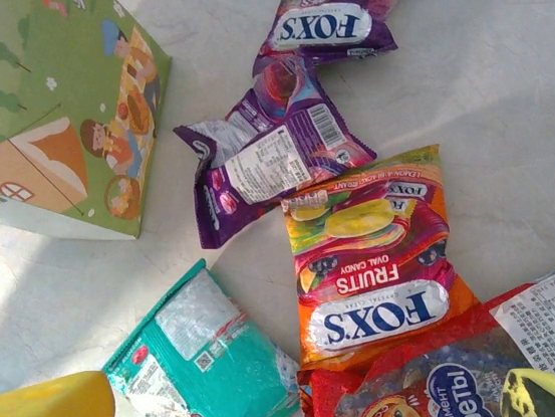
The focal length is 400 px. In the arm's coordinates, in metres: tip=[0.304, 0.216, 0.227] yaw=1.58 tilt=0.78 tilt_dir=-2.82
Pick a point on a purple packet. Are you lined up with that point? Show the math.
Purple packet: at (283, 140)
Spot straight below the gripper: (384, 368)
Gap right in the image ≈ -0.066 m
Gap up in the image ≈ 0.169 m
Image right, in the arm's axes = (cos(yaw), sin(yaw)) = (cos(1.58), sin(1.58)) = (-0.009, 1.000)
Image up, in the arm's axes = (-sin(yaw), cos(yaw)) = (-1.000, -0.009)
Move = gap right * image right + gap up * image up = -0.066 * (-0.009, 1.000) + 0.169 * (-1.000, -0.009) = (-0.168, -0.068) m
Goal = tip + move = (0.304, 0.216) + (-0.168, -0.068) = (0.136, 0.148) m
Length of the move = sqrt((-0.168)^2 + (-0.068)^2) = 0.181 m
Lined up (within 0.02 m)? 0.181 >= 0.02, so no
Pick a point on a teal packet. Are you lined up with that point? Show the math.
Teal packet: at (197, 367)
Spot straight below the gripper: (384, 368)
Gap right in the image ≈ -0.142 m
Gap up in the image ≈ 0.000 m
Image right, in the arm's axes = (cos(yaw), sin(yaw)) = (cos(1.58), sin(1.58)) = (-0.009, 1.000)
Image up, in the arm's axes = (-sin(yaw), cos(yaw)) = (-1.000, -0.009)
Move = gap right * image right + gap up * image up = -0.142 * (-0.009, 1.000) + 0.000 * (-1.000, -0.009) = (0.001, -0.142) m
Goal = tip + move = (0.304, 0.216) + (0.001, -0.142) = (0.305, 0.074) m
Length of the move = sqrt(0.001^2 + (-0.142)^2) = 0.142 m
Lined up (within 0.02 m)? 0.142 >= 0.02, so no
